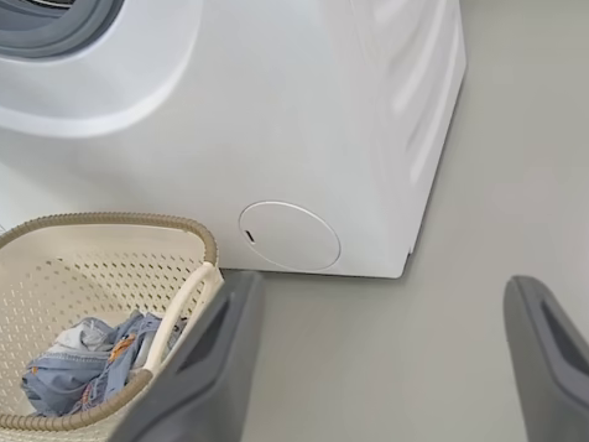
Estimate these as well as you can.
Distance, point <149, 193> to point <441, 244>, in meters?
Close to 0.307 m.
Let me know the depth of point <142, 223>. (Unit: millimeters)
Roughly 629 mm.
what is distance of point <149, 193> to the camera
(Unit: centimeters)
About 64.1 cm.
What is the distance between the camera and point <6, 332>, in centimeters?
About 67.0 cm from the camera.
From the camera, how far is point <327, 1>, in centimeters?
I'd say 41.9 cm.
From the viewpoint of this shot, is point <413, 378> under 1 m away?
Yes
